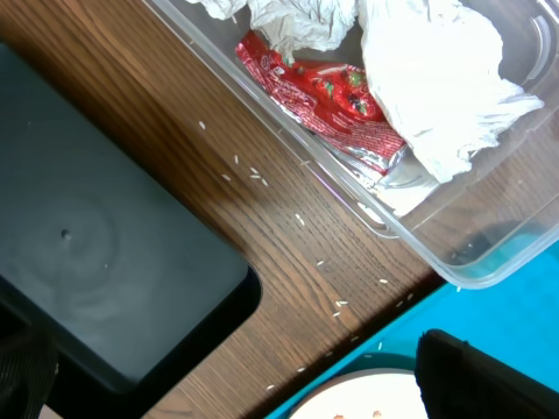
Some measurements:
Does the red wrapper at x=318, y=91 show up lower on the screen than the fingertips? No.
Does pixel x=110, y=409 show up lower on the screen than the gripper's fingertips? Yes.
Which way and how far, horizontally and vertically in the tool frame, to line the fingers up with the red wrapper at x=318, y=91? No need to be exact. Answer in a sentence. Aligning the claw with the red wrapper at x=318, y=91 in the gripper's frame takes 5 cm right and 4 cm up.
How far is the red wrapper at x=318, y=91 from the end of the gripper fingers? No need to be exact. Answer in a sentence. The distance separating the red wrapper at x=318, y=91 from the fingertips is 18 cm.
